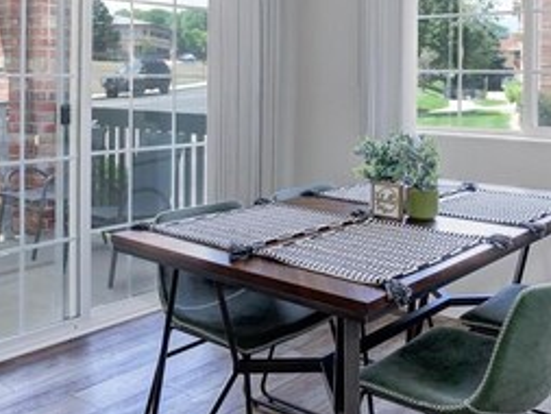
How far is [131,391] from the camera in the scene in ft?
9.55

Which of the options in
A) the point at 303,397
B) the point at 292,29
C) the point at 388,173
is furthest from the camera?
the point at 292,29

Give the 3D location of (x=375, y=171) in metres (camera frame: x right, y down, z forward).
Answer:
(0.33, -0.12, 2.33)

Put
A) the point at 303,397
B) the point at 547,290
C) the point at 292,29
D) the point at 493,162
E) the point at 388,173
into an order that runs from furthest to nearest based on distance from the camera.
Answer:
the point at 292,29 > the point at 493,162 > the point at 303,397 > the point at 388,173 > the point at 547,290

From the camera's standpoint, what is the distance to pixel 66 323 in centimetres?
343

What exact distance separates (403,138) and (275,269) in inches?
30.9

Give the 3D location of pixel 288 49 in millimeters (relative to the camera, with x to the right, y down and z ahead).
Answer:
(77, -941, 4145)

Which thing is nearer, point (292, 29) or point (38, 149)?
point (38, 149)

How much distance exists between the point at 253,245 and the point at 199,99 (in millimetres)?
2009

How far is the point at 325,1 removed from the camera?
13.1 ft

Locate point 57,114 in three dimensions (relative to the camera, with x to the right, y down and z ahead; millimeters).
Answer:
(-999, -430, 3245)

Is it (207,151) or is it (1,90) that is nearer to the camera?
(1,90)

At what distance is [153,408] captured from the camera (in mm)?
2216

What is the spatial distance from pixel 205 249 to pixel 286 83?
2.36 meters

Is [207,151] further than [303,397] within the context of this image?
Yes

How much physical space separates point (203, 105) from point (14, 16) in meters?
1.15

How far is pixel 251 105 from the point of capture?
3.90 meters

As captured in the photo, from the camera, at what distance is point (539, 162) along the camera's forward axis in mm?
3340

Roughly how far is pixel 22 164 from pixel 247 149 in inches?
48.4

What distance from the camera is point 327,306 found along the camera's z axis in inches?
62.6

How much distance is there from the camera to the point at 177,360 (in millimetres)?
3217

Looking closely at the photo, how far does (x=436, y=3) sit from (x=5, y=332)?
2621mm

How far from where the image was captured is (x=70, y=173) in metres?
3.33
